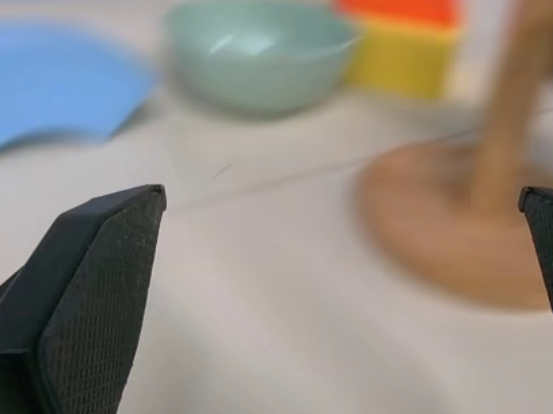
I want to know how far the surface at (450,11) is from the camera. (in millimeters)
405mm
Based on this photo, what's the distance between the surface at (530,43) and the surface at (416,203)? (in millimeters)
100mm
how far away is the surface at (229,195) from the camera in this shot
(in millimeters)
298mm
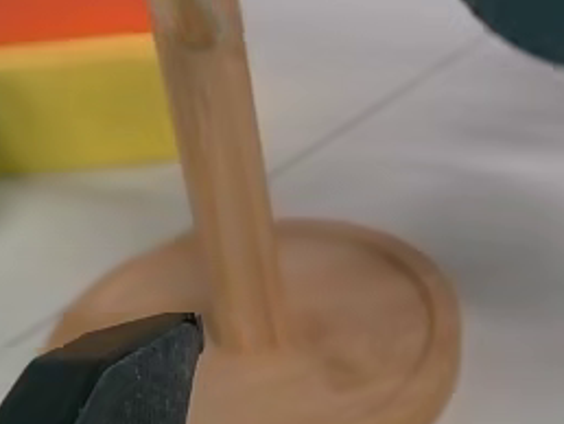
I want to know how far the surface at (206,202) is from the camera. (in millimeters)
246mm
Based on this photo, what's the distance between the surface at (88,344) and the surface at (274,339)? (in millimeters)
183mm
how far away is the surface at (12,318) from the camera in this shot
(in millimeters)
319mm
